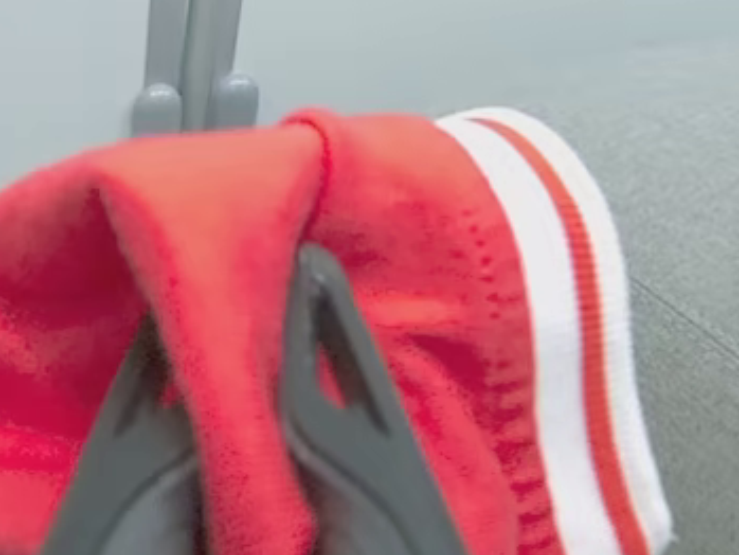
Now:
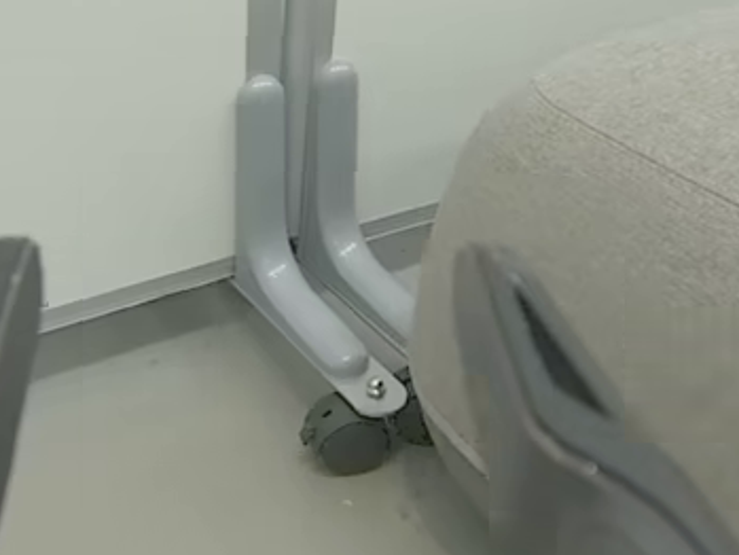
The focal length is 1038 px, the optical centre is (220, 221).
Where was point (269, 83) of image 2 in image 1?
[167, 93]
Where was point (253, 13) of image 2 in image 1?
[153, 20]
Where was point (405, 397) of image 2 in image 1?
hidden
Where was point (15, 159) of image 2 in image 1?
out of view
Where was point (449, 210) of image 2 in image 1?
hidden
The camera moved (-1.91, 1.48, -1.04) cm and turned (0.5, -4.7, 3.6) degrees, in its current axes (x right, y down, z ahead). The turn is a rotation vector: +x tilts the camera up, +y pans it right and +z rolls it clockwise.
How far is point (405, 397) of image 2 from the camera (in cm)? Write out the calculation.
Match in image 1: hidden, so can't triangulate
Depth by eye ~ 73.8 cm
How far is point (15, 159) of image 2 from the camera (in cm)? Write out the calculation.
Match in image 1: out of view, so can't triangulate
Depth by eye ~ 71.9 cm
